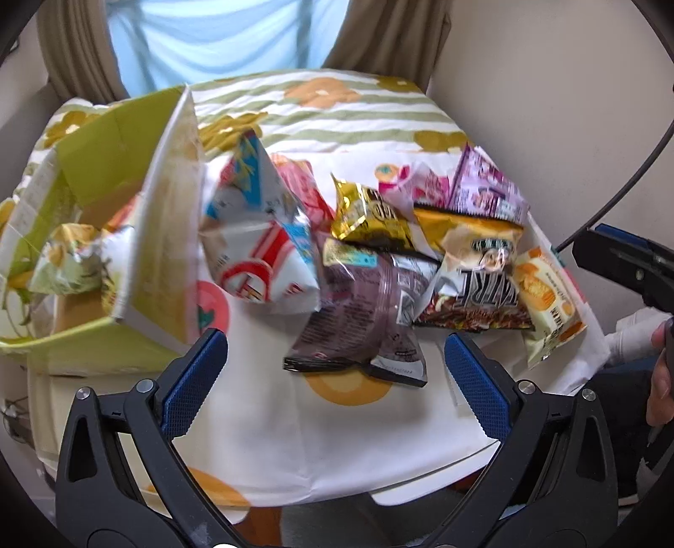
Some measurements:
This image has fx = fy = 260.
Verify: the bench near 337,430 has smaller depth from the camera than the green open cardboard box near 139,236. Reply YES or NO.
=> NO
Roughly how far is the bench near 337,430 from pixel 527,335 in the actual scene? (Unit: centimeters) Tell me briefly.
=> Around 19.2 centimetres, point to point.
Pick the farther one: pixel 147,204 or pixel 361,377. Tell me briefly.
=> Farther: pixel 361,377
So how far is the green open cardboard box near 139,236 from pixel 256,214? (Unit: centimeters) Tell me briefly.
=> Looks like 7.4 centimetres.
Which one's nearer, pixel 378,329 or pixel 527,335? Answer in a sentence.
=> Pixel 378,329 is nearer the lens.
